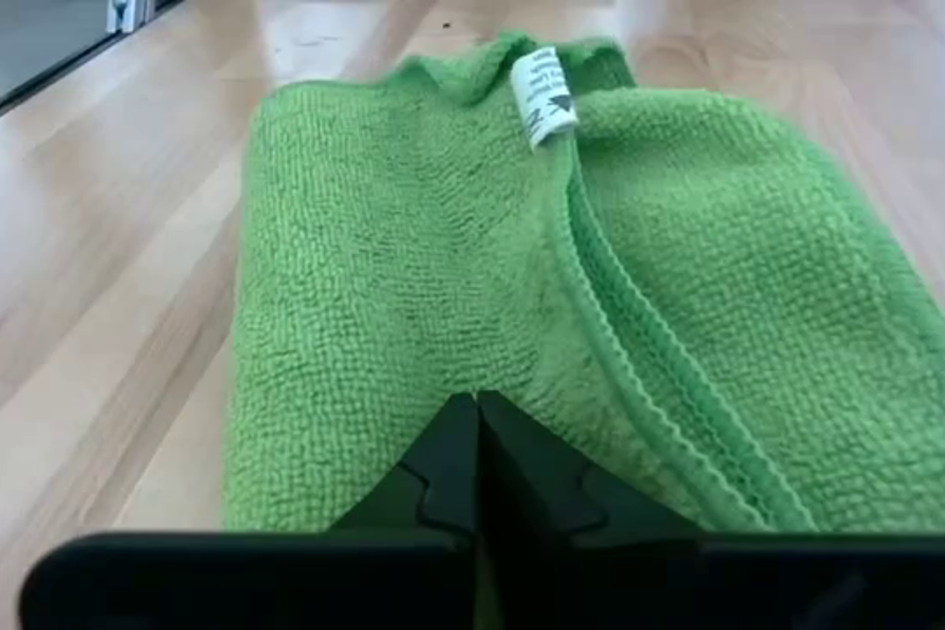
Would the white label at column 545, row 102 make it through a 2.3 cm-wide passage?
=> yep
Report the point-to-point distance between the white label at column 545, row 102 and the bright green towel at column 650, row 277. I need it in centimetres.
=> 5.1
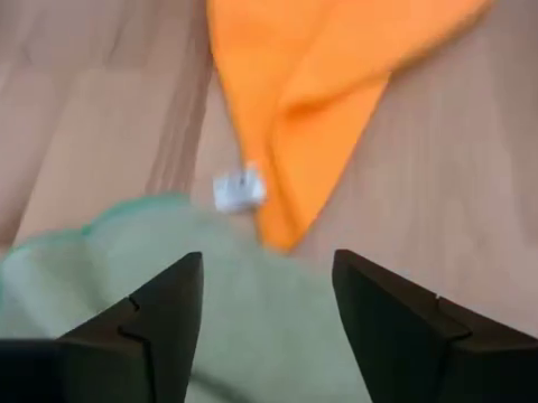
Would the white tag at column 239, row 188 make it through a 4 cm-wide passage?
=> yep
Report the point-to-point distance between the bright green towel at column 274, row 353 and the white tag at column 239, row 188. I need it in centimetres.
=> 9.0
